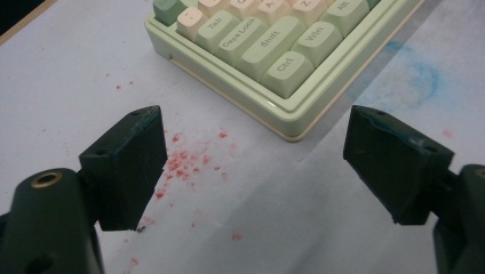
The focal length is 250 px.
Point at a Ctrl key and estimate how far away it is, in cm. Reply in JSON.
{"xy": [288, 72], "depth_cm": 11.9}
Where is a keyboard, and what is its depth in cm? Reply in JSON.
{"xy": [278, 53], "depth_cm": 12.9}
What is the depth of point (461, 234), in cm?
6.0
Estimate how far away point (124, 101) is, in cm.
19.0
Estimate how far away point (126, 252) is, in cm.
13.2
